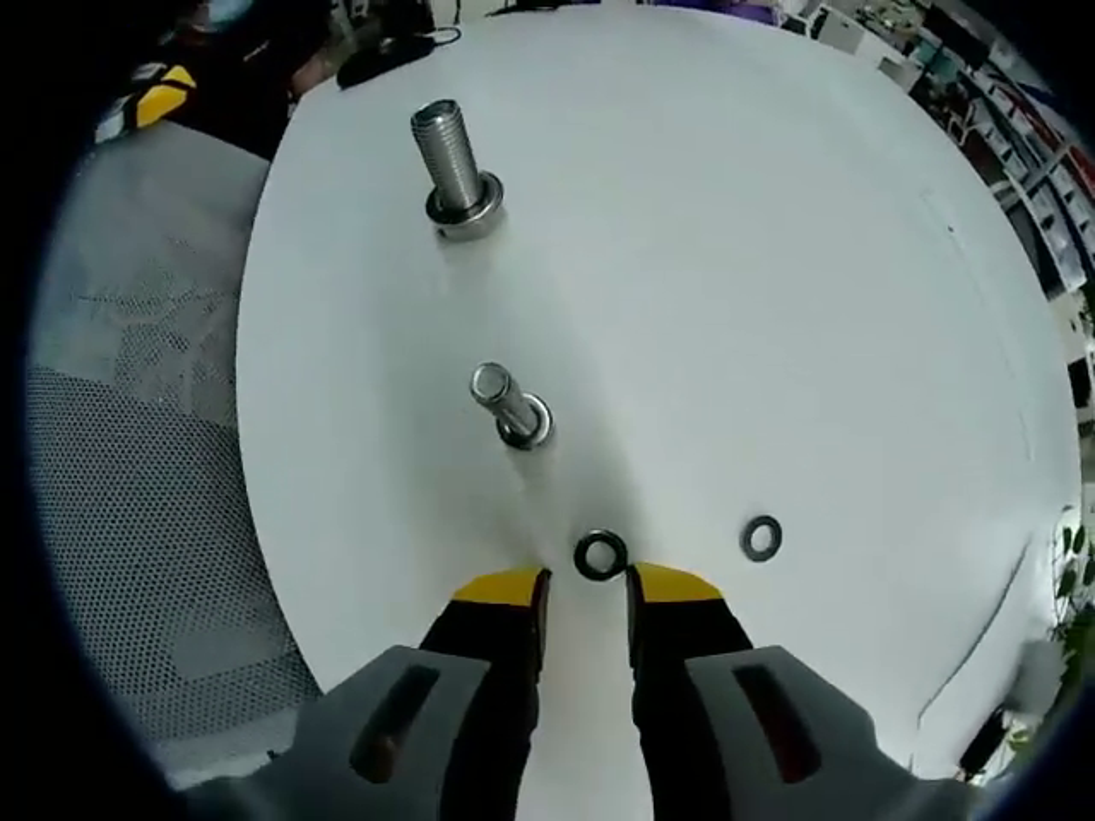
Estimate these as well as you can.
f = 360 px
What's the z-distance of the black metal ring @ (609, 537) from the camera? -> 0.127 m.
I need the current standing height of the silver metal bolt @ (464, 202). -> 0.068 m.
